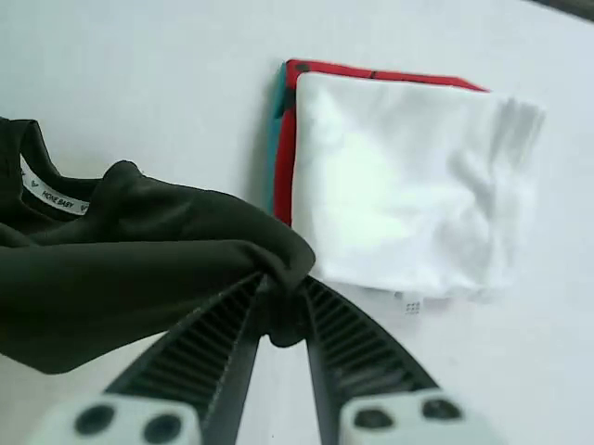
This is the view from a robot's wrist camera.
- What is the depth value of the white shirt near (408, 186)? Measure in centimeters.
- Looks like 25.7 centimeters.
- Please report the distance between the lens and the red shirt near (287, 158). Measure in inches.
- Approximately 10.5 inches.
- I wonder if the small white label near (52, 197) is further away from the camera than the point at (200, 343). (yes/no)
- yes
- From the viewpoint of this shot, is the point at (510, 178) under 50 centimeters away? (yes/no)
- yes
